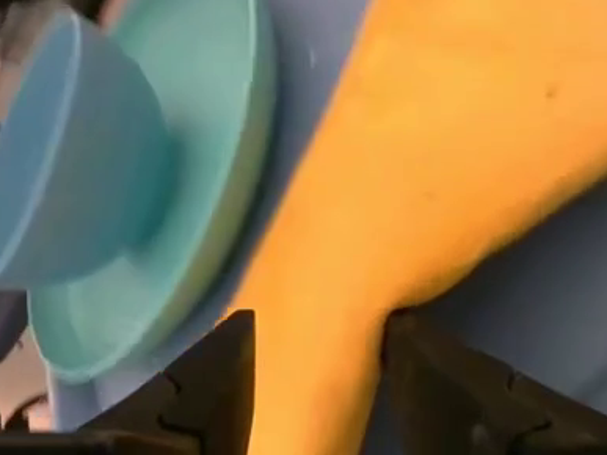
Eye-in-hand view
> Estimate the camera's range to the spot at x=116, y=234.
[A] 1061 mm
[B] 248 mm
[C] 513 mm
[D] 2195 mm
[B]
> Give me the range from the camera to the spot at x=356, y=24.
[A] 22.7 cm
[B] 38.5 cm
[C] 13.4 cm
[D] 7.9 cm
[A]
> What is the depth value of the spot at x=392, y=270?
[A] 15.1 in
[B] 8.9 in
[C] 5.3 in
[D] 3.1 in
[C]
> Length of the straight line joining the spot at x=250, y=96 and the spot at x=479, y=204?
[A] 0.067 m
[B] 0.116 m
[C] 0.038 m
[B]
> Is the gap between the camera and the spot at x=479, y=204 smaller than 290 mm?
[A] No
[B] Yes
[B]
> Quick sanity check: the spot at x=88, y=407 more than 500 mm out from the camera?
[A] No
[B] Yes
[A]
